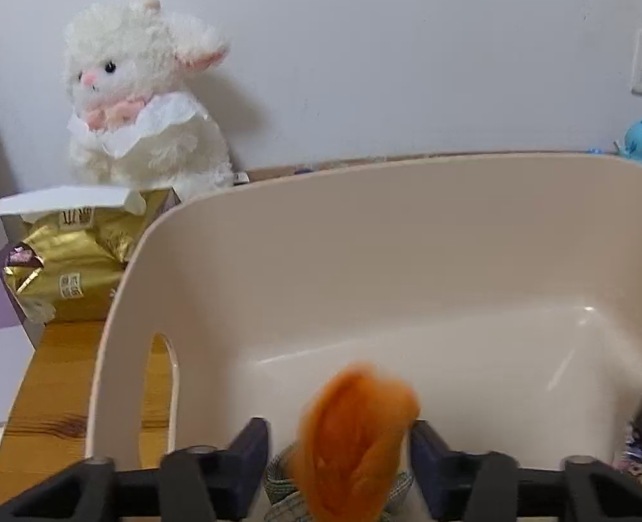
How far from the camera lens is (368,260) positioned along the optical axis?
275 mm

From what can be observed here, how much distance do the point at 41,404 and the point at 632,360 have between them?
410 mm

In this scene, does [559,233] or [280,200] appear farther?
[559,233]

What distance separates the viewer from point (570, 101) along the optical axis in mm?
513

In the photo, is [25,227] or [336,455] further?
[25,227]

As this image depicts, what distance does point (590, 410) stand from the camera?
0.792ft

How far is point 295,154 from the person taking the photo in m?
0.539

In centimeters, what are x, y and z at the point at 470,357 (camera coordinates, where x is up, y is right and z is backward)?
(-6.0, 9.4, -28.6)

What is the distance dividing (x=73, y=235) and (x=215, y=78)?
0.771 feet

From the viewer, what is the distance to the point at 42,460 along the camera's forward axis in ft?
0.813

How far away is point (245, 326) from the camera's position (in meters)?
0.284

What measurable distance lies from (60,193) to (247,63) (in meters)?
0.248

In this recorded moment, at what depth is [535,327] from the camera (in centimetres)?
29.8

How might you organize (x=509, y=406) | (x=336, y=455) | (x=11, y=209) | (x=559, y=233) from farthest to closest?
(x=11, y=209)
(x=559, y=233)
(x=509, y=406)
(x=336, y=455)

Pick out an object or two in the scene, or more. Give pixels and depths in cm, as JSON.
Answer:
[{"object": "wooden tabletop", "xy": [45, 402], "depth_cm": 28.8}, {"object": "crumpled gold foil packet", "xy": [78, 262], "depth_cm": 33.3}, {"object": "pale beige plastic tub", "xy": [441, 231], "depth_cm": 27.1}]

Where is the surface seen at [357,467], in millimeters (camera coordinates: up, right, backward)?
(-61, 11, -131)

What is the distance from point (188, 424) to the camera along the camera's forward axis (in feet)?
0.697

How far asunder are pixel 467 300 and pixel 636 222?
126 mm
